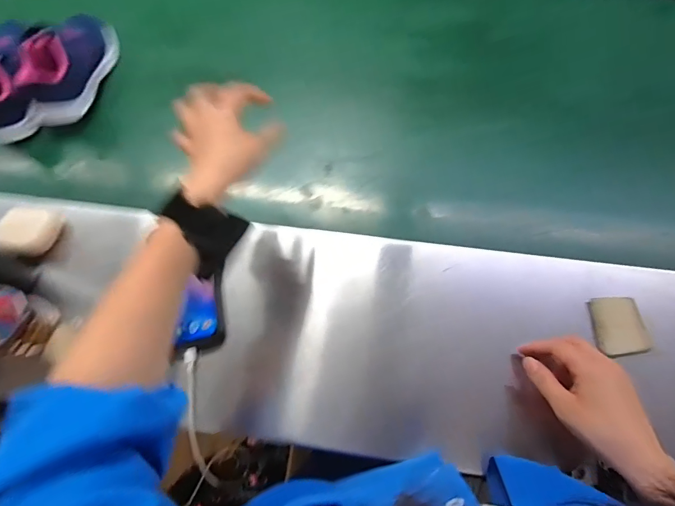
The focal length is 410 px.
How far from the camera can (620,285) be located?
46.5 cm

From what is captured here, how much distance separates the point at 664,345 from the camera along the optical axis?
17.08 inches

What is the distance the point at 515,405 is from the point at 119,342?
1.364 feet

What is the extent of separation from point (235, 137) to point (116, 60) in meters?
0.449

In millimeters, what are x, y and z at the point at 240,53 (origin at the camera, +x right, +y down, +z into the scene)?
(-168, -354, 724)

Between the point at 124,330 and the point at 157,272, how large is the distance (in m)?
0.047

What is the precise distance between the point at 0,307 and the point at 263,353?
0.972 ft

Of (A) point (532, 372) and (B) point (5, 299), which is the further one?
(B) point (5, 299)

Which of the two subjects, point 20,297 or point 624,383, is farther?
point 20,297

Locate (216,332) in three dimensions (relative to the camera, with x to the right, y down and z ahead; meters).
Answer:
(-0.136, 0.090, 0.486)

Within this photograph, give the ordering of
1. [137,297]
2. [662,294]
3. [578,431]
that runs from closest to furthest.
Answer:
[137,297]
[578,431]
[662,294]

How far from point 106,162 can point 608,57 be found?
92.8 centimetres

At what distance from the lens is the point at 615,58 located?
2.382 ft

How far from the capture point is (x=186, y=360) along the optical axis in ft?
1.544

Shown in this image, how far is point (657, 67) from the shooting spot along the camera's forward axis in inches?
29.03

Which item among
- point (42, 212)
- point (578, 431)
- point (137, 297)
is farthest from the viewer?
point (42, 212)

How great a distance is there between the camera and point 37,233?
21.18 inches

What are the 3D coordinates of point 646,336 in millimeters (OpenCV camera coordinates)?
(332, 89, 421)

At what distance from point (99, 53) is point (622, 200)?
1.031 metres

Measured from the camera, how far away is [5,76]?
2.025 ft

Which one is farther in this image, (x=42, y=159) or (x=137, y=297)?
(x=42, y=159)

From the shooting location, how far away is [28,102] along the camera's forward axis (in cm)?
64.1
